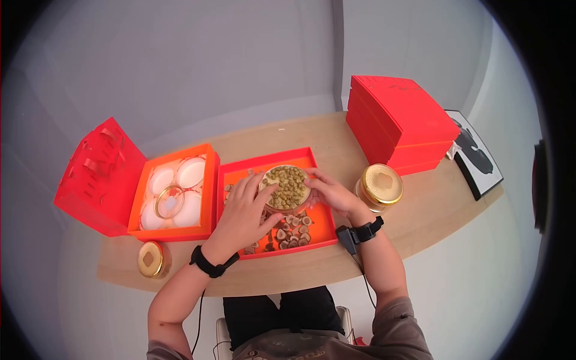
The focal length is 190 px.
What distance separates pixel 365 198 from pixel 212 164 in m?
0.442

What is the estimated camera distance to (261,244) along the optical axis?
0.460m

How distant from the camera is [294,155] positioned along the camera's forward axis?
55.9 centimetres

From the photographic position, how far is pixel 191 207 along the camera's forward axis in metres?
0.504

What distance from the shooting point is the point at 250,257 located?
41.8cm

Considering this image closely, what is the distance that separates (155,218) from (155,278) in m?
0.190

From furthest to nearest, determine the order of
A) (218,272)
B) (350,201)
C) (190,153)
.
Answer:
(190,153)
(350,201)
(218,272)

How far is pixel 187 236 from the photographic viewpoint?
42.9cm

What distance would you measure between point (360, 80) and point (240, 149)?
48.0 cm

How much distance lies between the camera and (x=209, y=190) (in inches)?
19.55

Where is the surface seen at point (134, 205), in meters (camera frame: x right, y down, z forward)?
(-0.440, 0.061, 0.501)

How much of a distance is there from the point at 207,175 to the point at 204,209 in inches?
4.18

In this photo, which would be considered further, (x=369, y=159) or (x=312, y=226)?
(x=369, y=159)

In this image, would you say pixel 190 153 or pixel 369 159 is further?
pixel 190 153

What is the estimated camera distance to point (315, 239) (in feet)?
1.428

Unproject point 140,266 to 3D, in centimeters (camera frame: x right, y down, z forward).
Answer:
(-39.0, 24.5, 43.3)

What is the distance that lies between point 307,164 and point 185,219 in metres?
0.406

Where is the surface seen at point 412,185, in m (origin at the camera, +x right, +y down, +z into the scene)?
(0.450, -0.004, 0.439)

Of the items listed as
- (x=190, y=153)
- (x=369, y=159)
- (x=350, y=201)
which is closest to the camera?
(x=350, y=201)

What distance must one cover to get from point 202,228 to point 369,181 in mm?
423

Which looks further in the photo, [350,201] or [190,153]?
[190,153]

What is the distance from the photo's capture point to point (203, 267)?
0.971 feet

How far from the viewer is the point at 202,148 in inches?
22.24
